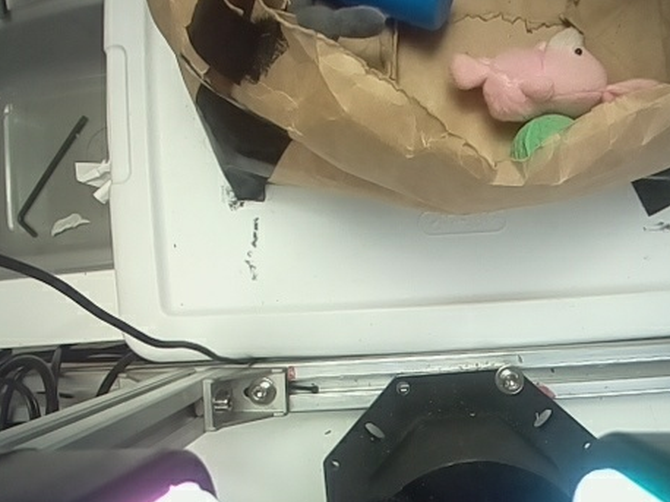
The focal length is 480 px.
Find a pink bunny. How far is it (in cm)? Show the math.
Location: (556, 76)
Endpoints: (546, 42), (563, 115)
Apparent size = √((563 - 546)² + (115 - 42)²) = 75 px
True size ≈ 3.8 cm
Distance = focal length · true size / apparent size = 480 · 3.8 / 75 = 24.3 cm
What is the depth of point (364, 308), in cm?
29.8
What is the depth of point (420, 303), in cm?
29.3
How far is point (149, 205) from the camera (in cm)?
31.1
